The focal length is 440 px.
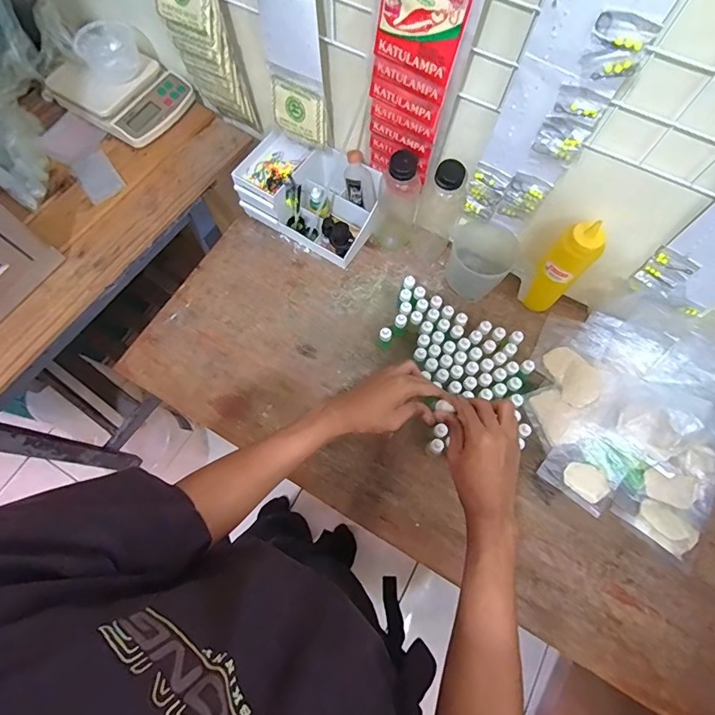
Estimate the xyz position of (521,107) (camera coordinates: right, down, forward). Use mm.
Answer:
(185, -283, 477)

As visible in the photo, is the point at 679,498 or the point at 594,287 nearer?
the point at 679,498

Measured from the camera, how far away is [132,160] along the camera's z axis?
0.716 metres

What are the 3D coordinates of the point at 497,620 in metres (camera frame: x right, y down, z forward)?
(0.125, 0.233, 0.406)

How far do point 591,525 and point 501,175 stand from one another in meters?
0.508

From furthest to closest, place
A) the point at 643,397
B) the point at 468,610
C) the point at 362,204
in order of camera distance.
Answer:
the point at 362,204
the point at 643,397
the point at 468,610

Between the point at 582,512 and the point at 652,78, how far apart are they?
0.545 m

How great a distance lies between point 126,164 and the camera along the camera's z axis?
71.2 cm

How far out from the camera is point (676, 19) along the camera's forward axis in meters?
0.358

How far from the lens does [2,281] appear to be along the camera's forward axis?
23.34 inches

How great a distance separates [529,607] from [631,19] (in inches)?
26.41

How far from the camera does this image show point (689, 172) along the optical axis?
47.5 centimetres

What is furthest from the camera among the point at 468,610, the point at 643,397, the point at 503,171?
the point at 643,397

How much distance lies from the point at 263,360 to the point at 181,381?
0.136m

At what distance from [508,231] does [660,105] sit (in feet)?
0.867

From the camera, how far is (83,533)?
0.922 feet

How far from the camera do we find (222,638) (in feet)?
0.879

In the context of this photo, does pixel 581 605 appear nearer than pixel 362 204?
Yes

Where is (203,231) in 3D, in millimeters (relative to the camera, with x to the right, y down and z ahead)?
(-305, -252, 845)

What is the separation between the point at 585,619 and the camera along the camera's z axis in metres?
0.601

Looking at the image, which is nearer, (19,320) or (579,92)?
(579,92)

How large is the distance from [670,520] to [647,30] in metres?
0.596

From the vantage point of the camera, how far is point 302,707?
0.864ft
